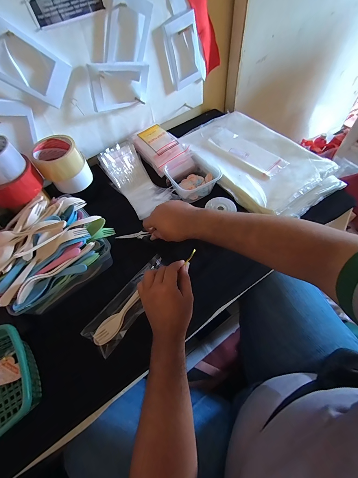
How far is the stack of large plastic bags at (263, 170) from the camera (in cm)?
59.1
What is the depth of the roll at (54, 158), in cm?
49.3
